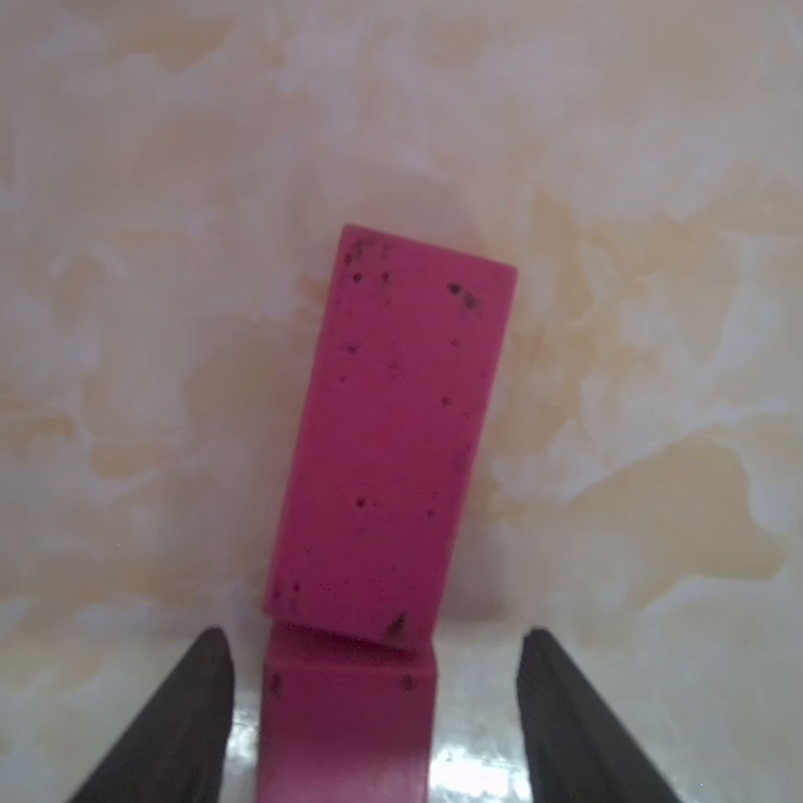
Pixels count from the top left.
The left-right offset of the magenta block at column 345, row 741 with respect to the end effector is 0.5 cm to the left.
